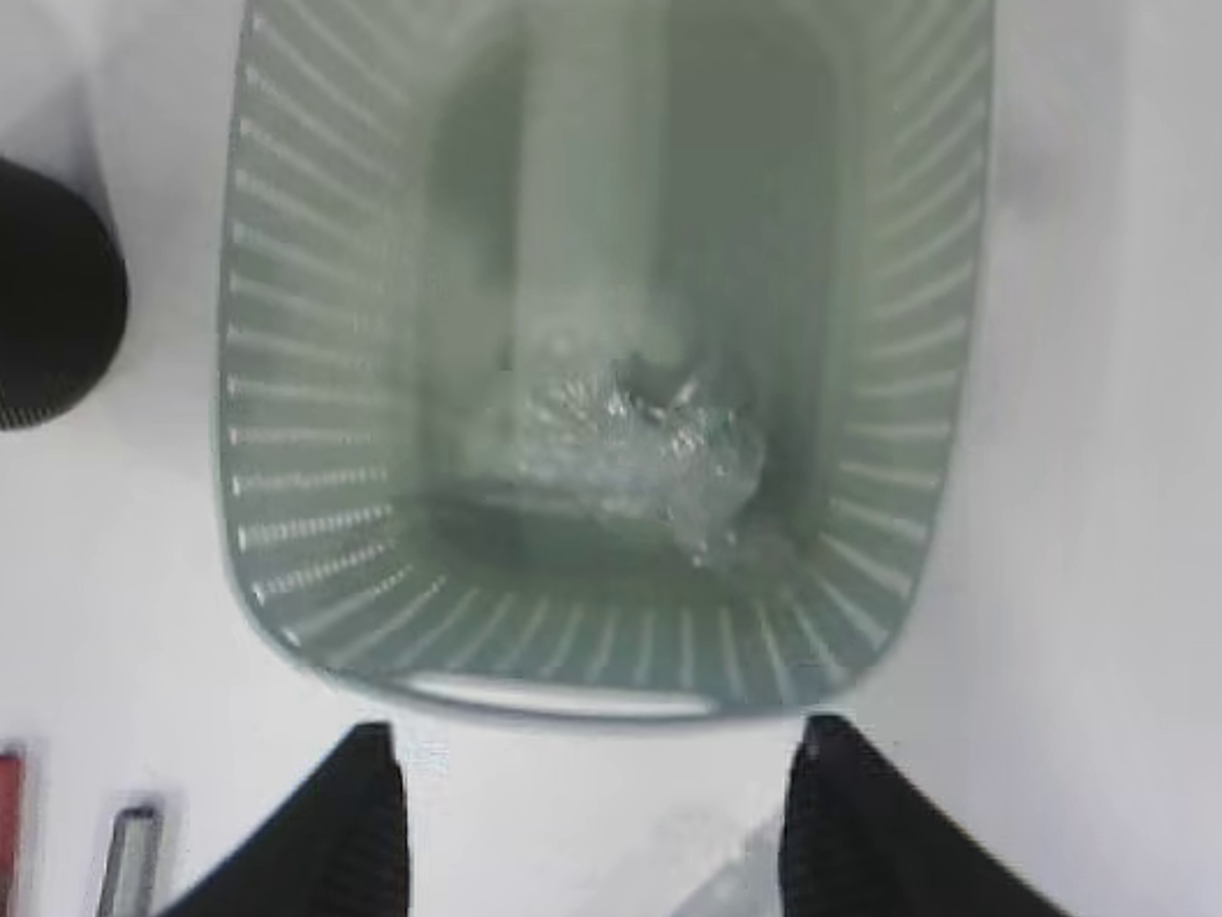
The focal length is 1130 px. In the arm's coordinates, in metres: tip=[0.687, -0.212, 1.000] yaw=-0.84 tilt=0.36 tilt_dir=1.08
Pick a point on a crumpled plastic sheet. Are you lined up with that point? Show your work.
Crumpled plastic sheet: at (632, 438)
Spot straight below the gripper: (664, 546)
Offset right in the picture ≈ -0.007 m
Offset up in the picture ≈ 0.029 m
Picture right, in the arm's axes = (cos(yaw), sin(yaw)) = (cos(-0.84), sin(-0.84)) = (0.667, -0.745)
Picture up, in the arm's axes = (-sin(yaw), cos(yaw)) = (0.745, 0.667)
Move = offset right × picture right + offset up × picture up = -0.007 × (0.667, -0.745) + 0.029 × (0.745, 0.667) = (0.017, 0.025) m
Goal = tip + move = (0.687, -0.212) + (0.017, 0.025) = (0.704, -0.187) m
Length of the move = √(0.017² + 0.025²) = 0.030 m
Lined up (within 0.02 m)? 0.030 ≥ 0.02, so no
